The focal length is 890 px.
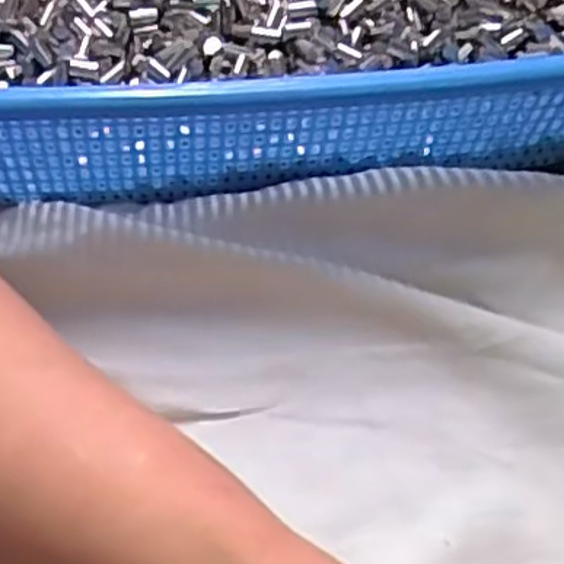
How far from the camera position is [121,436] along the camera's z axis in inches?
8.09

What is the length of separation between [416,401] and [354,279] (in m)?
0.04

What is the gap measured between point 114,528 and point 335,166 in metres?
0.16

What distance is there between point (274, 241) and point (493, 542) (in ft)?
0.36

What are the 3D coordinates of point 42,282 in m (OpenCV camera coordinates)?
(-0.078, 0.000, 0.284)

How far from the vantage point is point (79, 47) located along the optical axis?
0.32 metres

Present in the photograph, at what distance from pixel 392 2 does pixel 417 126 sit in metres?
0.07

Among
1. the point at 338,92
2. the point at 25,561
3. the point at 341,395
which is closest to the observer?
the point at 25,561

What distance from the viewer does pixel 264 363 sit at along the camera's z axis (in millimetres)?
286

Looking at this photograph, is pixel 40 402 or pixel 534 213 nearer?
pixel 40 402

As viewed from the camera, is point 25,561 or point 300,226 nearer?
point 25,561

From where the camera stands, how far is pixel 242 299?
29.4 centimetres

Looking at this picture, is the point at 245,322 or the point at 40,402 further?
the point at 245,322

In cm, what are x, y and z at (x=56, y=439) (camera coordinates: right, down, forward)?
(-5.2, 3.7, 20.3)

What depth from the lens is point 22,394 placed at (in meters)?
0.21

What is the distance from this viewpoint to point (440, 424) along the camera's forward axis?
0.919 ft

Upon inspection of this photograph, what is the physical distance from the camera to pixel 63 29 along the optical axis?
32.5 centimetres

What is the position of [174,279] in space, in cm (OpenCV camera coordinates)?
(-3.6, -0.1, 29.1)

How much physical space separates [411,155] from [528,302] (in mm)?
61

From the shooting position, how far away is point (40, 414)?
0.21 m

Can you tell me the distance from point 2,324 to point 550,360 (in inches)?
6.46

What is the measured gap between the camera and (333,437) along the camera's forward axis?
0.28 meters

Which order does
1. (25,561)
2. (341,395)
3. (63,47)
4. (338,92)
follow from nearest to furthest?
(25,561)
(338,92)
(341,395)
(63,47)
